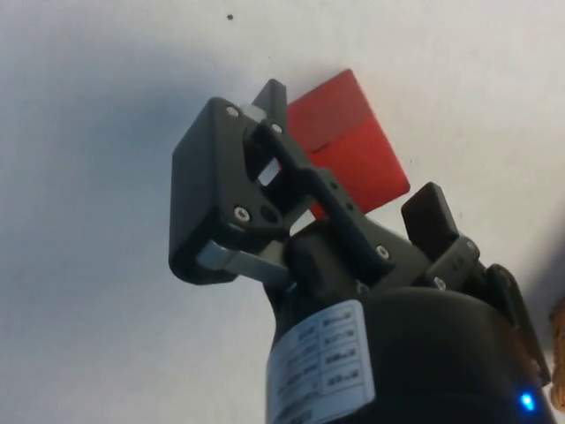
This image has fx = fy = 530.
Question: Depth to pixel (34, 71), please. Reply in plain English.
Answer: Pixel (34, 71) sits about 25.8 cm away.

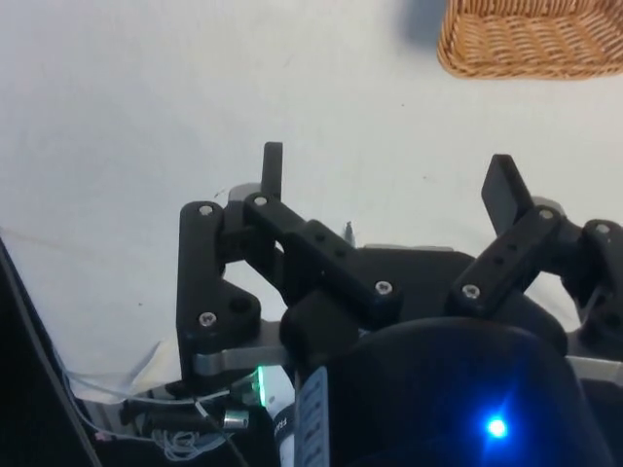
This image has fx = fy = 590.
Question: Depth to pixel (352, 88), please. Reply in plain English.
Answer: Pixel (352, 88) sits about 55.4 cm away.

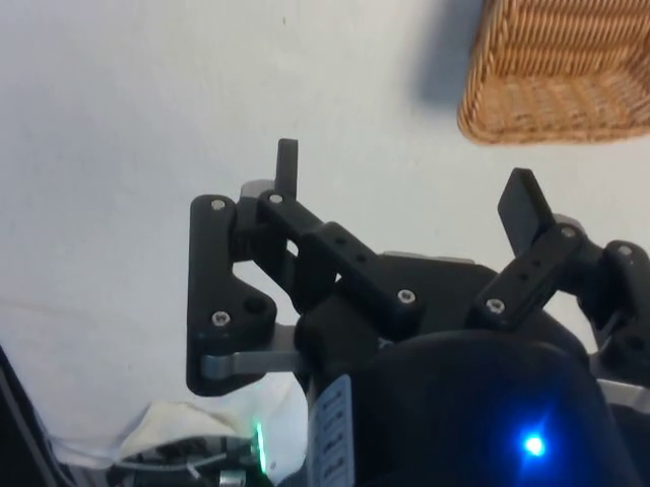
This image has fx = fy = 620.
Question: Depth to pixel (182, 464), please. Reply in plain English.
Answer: Pixel (182, 464) sits about 88.8 cm away.

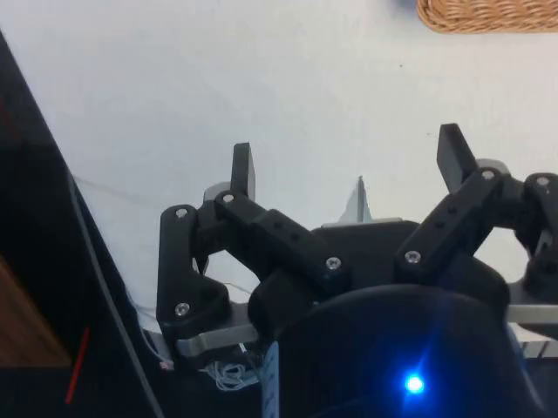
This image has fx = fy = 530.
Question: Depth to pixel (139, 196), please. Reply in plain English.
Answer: Pixel (139, 196) sits about 73.1 cm away.

